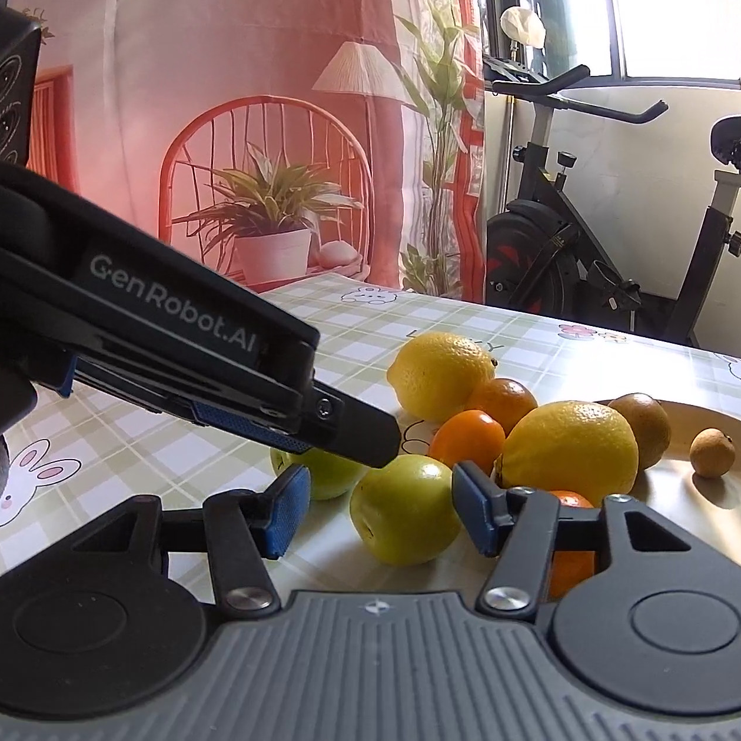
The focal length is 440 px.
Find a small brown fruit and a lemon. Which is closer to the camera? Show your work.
Small brown fruit: at (711, 447), depth ≈ 17.7 cm
Lemon: at (437, 370), depth ≈ 24.2 cm
Compare the depths: 17.7 < 24.2
Answer: small brown fruit
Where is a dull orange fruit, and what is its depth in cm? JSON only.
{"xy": [502, 399], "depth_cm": 22.0}
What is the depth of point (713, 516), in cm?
16.0
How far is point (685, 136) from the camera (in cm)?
84.0
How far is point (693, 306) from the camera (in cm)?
75.7
